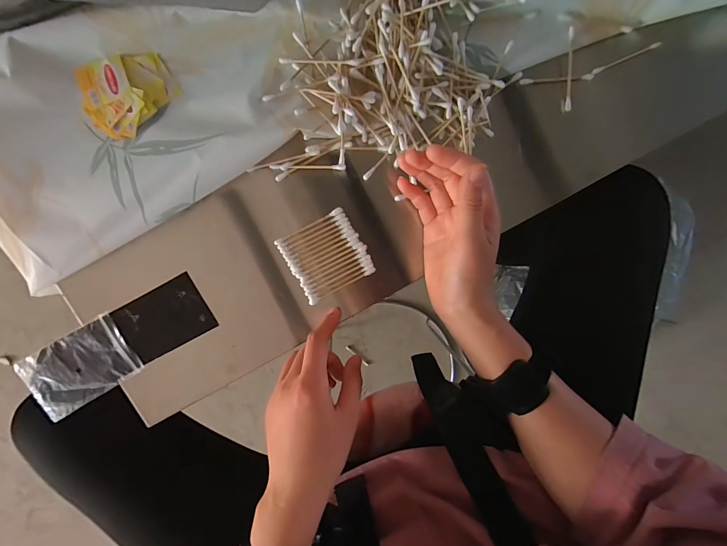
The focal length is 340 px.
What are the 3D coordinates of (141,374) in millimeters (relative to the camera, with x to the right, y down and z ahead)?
(-218, 100, 337)

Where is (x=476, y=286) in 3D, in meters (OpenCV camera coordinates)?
(0.086, 0.010, 0.261)

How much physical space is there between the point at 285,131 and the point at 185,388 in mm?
261

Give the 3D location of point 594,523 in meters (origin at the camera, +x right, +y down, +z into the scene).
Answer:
(0.176, 0.191, 0.262)

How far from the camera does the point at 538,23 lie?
0.317 metres

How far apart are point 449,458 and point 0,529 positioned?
1245 mm

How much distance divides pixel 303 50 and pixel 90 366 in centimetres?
35.5

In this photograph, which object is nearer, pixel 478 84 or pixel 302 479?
pixel 302 479

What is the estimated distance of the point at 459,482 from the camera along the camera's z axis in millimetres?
312

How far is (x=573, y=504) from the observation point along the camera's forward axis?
0.896ft

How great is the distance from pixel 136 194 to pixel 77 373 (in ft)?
0.598

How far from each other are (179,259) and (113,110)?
14.3 centimetres

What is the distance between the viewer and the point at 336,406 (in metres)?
0.284

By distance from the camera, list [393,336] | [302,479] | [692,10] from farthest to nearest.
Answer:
[393,336] > [692,10] > [302,479]

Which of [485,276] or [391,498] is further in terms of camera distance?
[391,498]

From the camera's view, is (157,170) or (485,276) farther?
(157,170)

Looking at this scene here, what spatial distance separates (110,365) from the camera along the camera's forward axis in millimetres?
331

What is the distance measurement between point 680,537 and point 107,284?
0.495 metres

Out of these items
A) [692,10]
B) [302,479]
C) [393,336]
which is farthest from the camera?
[393,336]

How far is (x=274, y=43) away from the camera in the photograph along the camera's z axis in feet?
0.991

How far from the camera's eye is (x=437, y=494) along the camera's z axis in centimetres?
31.3

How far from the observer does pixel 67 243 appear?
31.0 centimetres

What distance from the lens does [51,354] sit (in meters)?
0.326
